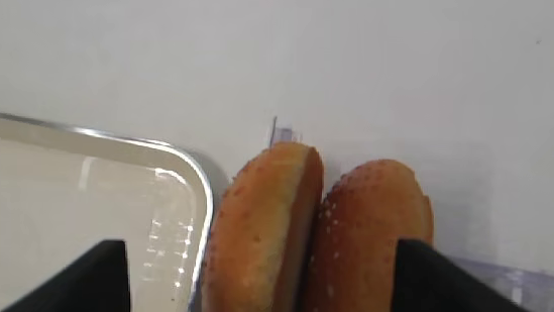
The white tray located at (x=31, y=191) sits 17.3 centimetres from the gripper's fingertips.
